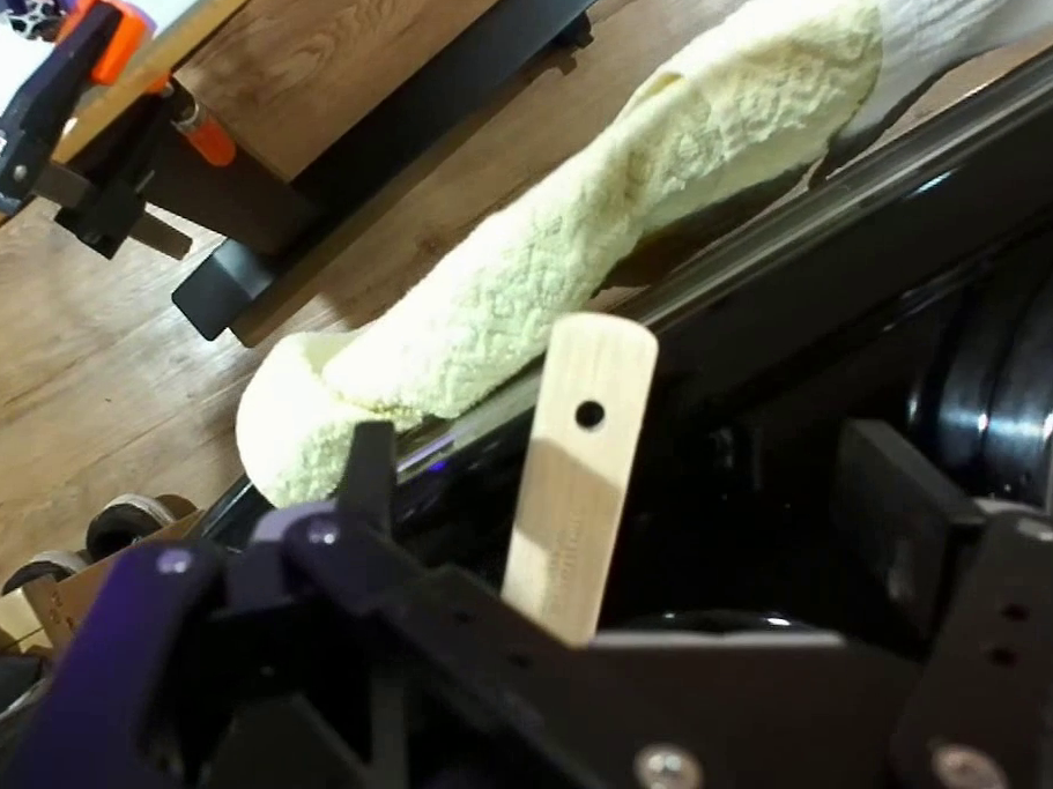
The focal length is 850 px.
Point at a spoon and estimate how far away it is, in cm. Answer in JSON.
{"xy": [580, 489], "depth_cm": 16.5}
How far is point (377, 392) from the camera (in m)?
0.284
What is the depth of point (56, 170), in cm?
42.4
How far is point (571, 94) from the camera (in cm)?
115.6
